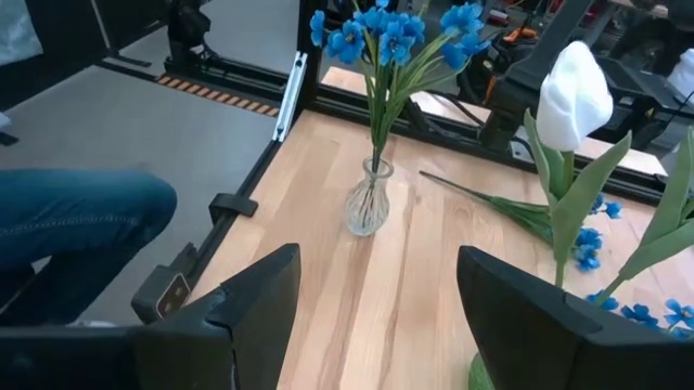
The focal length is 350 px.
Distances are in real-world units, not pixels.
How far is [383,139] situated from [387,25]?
0.391 ft

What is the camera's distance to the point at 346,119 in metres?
0.657

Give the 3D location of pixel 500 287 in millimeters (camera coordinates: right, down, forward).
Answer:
(35, 21, 81)

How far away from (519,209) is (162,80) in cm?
216.8

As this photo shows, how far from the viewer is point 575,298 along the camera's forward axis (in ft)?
0.233

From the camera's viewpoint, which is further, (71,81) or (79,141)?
(71,81)

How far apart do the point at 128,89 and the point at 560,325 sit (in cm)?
238.3

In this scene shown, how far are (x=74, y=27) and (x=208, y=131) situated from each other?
97.4 cm

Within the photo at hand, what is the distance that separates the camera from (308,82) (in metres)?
0.619

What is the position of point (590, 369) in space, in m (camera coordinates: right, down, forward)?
(0.039, 0.028, 0.056)

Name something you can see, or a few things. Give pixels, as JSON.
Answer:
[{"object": "clear vase", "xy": [369, 200]}]

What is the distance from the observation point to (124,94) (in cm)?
192.3

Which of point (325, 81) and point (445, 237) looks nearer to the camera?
point (445, 237)

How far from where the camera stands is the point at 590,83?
153 millimetres

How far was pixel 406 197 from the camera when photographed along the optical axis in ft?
1.784

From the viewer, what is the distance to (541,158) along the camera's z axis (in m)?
0.198

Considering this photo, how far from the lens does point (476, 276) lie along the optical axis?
0.092 meters

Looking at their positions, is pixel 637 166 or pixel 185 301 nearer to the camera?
pixel 185 301
